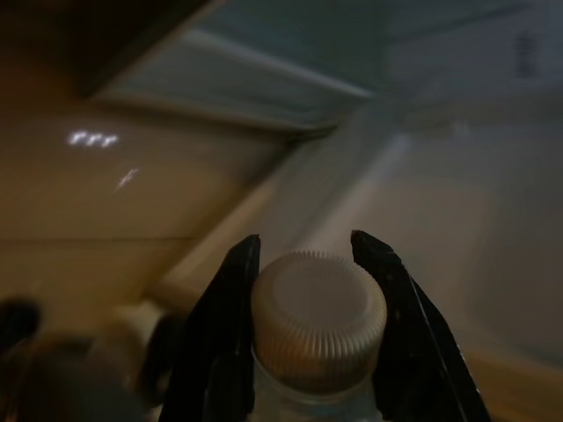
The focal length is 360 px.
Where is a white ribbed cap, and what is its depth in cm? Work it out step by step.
Position in the image: (319, 308)
Endpoints: (300, 390), (330, 256)
Size in pixels = √((330 − 300)² + (390 − 256)²) = 137 px
Real size ≈ 2.8 cm
Depth = focal length × real size / size in pixels = 360 × 2.8 / 137 = 7.4 cm
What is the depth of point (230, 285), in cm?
7.7
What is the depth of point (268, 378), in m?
0.07
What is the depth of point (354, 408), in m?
0.07
